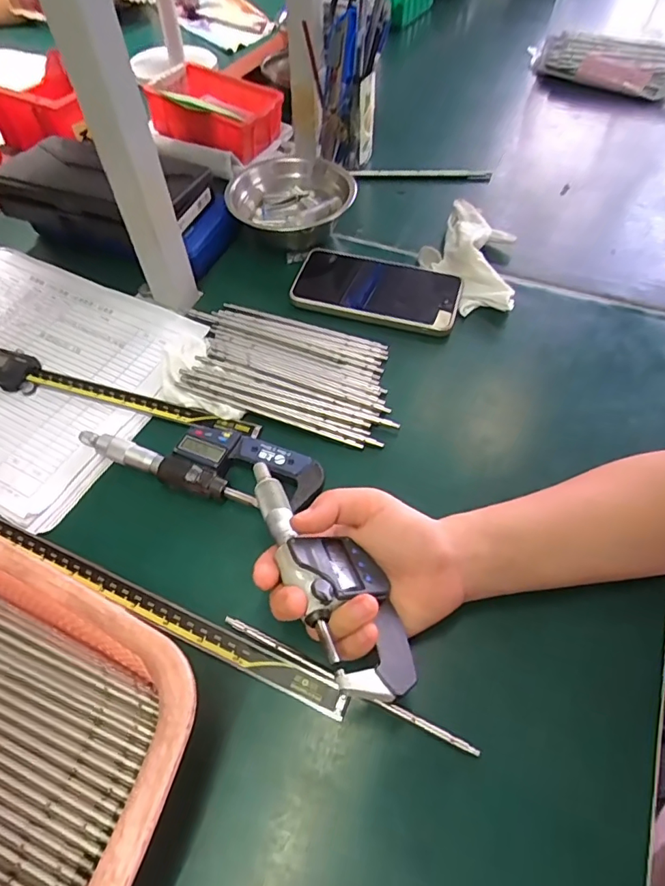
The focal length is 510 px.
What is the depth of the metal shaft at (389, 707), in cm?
30.3
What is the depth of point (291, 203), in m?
0.516
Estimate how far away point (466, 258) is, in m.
0.501
